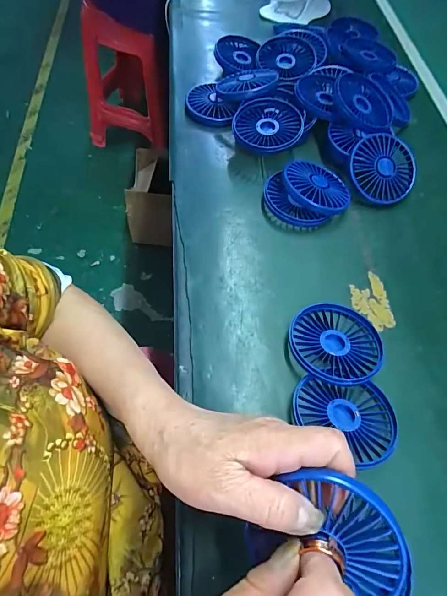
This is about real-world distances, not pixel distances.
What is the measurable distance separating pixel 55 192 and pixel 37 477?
1.45m

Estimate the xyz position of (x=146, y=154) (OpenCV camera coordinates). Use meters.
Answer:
(-0.243, -0.455, 1.142)

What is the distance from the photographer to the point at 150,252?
1253 mm

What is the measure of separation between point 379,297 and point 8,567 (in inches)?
14.63

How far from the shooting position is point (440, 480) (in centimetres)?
31.2

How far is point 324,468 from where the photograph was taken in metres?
0.20

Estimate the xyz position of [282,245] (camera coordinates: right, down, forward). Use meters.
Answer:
(0.069, -0.062, 0.421)

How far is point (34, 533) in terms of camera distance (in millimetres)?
187

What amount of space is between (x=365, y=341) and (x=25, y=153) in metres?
1.47

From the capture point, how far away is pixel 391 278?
16.06 inches

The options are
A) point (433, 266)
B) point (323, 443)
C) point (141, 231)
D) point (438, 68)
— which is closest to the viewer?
point (323, 443)

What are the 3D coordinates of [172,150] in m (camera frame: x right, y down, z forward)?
(-0.068, -0.198, 0.485)

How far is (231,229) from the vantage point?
42.5 centimetres

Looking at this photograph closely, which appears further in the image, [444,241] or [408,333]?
[444,241]

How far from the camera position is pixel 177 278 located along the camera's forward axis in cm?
38.5

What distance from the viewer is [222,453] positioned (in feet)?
0.64

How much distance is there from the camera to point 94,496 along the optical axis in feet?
0.74

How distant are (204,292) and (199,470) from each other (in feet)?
0.70

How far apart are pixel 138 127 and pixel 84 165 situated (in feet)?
0.94

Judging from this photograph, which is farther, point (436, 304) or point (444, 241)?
point (444, 241)

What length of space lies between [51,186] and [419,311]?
144.8 cm

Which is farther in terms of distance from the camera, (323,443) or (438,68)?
(438,68)

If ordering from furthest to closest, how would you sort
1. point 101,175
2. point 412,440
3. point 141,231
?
point 101,175
point 141,231
point 412,440
